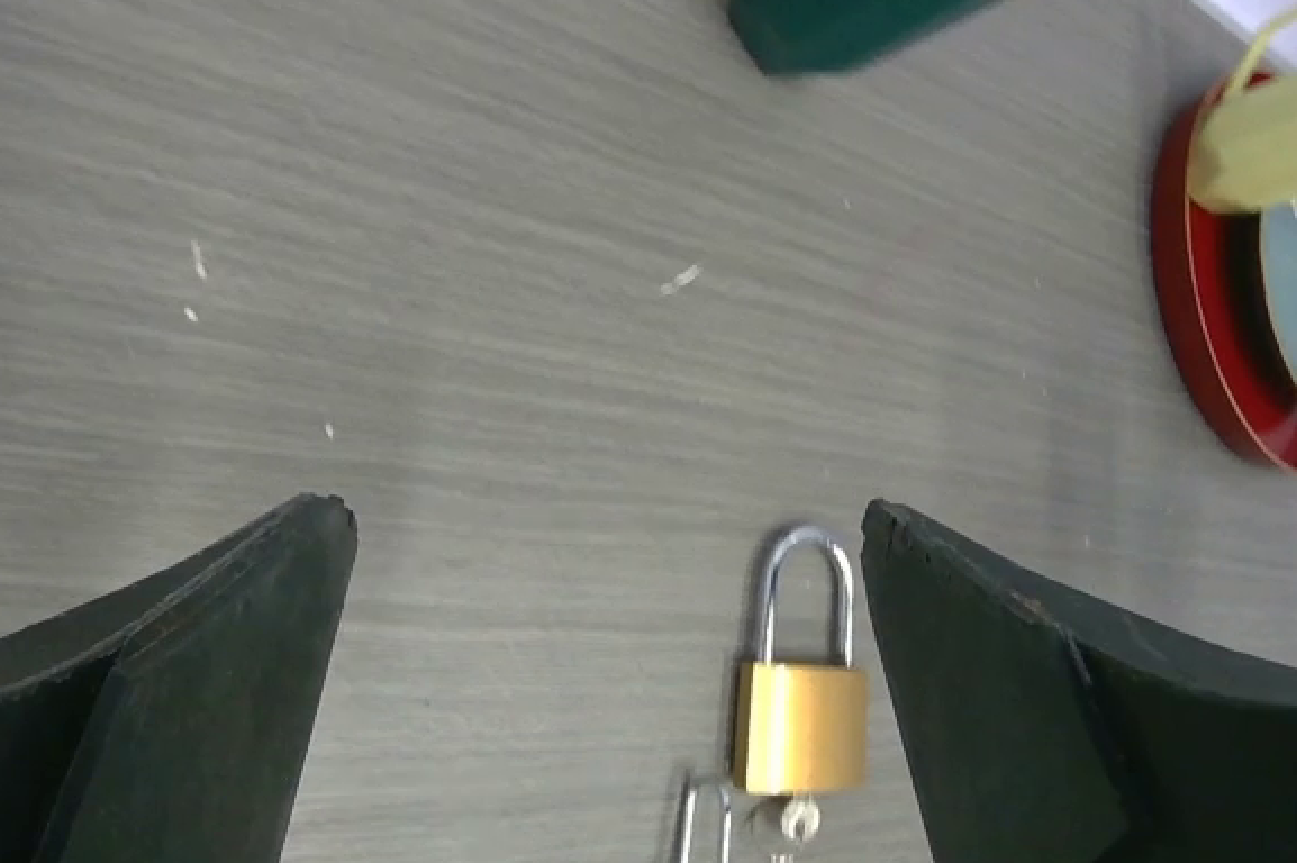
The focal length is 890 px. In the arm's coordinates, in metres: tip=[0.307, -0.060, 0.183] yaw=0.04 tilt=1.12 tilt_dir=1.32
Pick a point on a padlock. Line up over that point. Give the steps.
Padlock: pixel (799, 727)
Going straight down, the gripper lands at: (345, 532)
Offset right in the picture ≈ 0.183 m
Offset up in the picture ≈ -0.076 m
Picture right, in the arm's axes = (cos(yaw), sin(yaw)) = (cos(0.04), sin(0.04)) = (0.999, 0.040)
Picture up, in the arm's axes = (-sin(yaw), cos(yaw)) = (-0.040, 0.999)
Move = offset right · picture right + offset up · picture up = 0.183 · (0.999, 0.040) + (-0.076) · (-0.040, 0.999) = (0.186, -0.069) m
Goal = tip + move = (0.307, -0.060) + (0.186, -0.069) = (0.493, -0.129) m
Length of the move = √(0.186² + (-0.069)²) = 0.198 m
Lined up before moving (within 0.02 m)? 0.198 ≥ 0.02, so no
